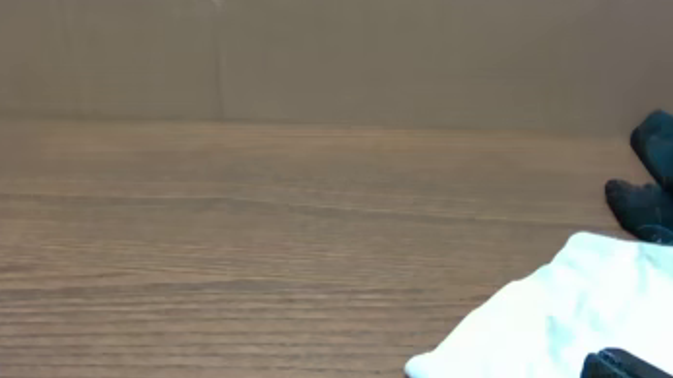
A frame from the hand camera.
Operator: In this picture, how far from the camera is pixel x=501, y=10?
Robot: 58.2 centimetres
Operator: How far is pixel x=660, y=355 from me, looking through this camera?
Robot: 31.9 centimetres
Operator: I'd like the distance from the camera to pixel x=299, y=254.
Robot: 43.7 centimetres
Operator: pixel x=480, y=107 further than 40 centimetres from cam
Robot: Yes
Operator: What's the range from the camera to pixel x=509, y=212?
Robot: 49.8 centimetres
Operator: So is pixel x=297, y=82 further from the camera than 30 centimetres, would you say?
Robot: Yes
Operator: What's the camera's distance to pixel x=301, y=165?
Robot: 55.5 centimetres
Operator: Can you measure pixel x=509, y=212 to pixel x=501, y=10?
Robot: 20.0 centimetres
